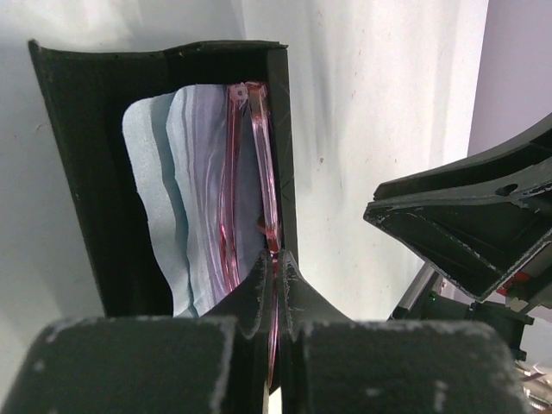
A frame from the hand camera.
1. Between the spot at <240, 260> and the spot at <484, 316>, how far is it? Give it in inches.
approximately 18.6 in
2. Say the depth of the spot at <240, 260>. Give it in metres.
approximately 0.143 m
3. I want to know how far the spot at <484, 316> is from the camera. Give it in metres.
approximately 0.476 m
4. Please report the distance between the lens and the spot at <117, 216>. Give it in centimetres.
approximately 11.5 cm
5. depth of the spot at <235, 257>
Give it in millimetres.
approximately 142 mm
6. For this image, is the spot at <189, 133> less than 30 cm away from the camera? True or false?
true
